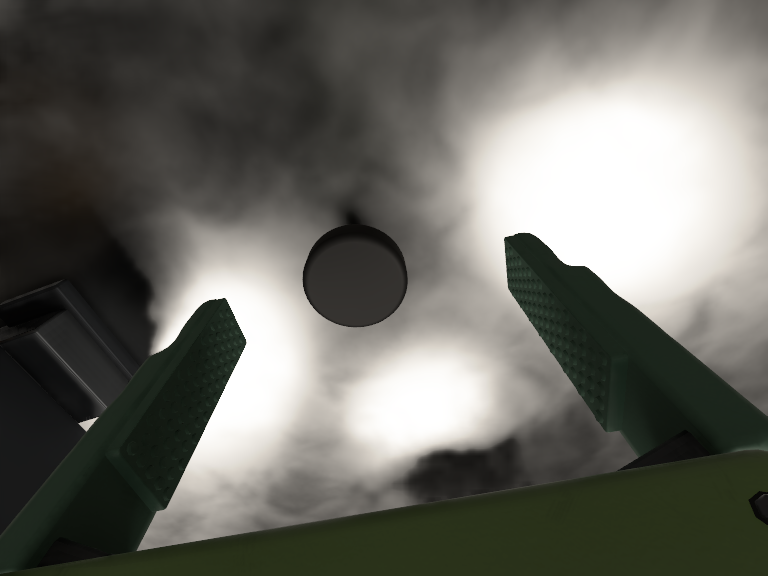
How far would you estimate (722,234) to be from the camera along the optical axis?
24.2cm

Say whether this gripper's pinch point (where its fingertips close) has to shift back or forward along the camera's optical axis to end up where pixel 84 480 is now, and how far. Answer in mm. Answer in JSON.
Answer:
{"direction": "back", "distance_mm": 68}

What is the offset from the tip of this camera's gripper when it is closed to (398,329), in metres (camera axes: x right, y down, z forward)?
(0.016, 0.027, 0.122)

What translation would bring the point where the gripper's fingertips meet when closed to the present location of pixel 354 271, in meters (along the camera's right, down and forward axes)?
(-0.009, -0.011, 0.051)

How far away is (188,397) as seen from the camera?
0.365 feet

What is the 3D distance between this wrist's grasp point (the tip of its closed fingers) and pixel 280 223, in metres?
0.110

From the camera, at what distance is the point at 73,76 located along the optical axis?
19.3 cm

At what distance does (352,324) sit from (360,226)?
0.054 m

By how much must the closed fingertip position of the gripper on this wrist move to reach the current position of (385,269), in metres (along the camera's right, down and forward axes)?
(0.007, -0.012, 0.051)

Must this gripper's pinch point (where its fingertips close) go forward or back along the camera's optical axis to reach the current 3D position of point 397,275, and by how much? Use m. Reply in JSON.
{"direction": "forward", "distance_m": 0.053}

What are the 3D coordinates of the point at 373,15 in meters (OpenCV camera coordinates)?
(-0.005, -0.131, 0.185)

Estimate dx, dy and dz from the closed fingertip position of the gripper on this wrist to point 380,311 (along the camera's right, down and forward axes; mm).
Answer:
(4, 11, 63)

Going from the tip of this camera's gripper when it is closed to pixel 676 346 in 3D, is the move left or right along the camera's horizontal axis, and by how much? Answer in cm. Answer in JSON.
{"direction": "right", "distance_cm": 6.2}

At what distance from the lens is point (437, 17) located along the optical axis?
18.6cm

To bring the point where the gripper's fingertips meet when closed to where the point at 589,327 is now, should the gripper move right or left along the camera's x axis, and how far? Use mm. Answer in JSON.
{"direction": "right", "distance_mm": 52}

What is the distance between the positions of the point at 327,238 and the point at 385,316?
0.053m

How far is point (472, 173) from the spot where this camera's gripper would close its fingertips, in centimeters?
11.6

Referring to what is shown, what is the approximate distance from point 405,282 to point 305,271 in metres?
0.052

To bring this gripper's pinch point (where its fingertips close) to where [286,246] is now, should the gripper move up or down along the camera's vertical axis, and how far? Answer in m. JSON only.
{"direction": "up", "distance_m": 0.028}

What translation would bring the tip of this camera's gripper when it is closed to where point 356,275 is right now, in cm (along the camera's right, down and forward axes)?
(-0.8, -0.9, 5.2)
